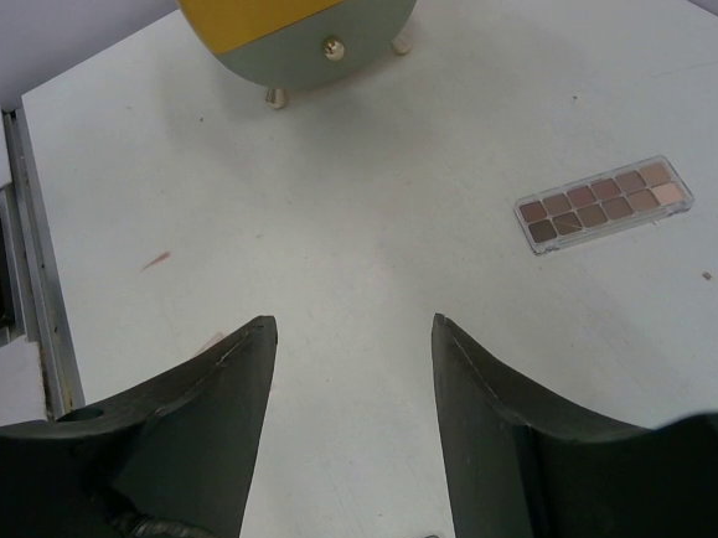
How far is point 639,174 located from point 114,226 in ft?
1.691

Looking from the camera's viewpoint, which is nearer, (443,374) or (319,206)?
(443,374)

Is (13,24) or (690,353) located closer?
(690,353)

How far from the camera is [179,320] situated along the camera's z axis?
44.7 centimetres

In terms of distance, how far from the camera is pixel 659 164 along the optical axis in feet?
1.313

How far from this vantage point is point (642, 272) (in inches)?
14.28

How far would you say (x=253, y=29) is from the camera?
456mm

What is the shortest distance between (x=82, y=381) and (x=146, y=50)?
47.3cm

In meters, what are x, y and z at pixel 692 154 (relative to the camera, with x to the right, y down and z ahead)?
(0.283, -0.097, 0.400)

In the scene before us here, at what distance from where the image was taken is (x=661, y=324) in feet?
1.119

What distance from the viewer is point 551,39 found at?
50.4cm

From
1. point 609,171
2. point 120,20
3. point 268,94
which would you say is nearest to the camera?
point 609,171

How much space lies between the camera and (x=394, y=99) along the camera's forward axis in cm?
51.6

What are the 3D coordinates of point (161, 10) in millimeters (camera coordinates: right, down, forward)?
(-294, -386, 732)

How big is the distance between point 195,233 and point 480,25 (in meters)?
0.386

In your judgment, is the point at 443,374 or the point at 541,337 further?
the point at 541,337

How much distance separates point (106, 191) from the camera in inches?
21.96

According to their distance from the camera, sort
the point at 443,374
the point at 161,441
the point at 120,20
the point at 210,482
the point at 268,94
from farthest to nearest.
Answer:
the point at 120,20 > the point at 268,94 > the point at 443,374 > the point at 210,482 > the point at 161,441

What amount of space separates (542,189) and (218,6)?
1.074ft

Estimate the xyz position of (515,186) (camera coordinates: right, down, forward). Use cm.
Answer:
(13.9, -7.3, 42.7)

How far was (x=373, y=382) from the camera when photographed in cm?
37.4

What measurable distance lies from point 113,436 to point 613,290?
376 mm

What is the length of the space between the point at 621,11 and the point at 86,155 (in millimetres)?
630
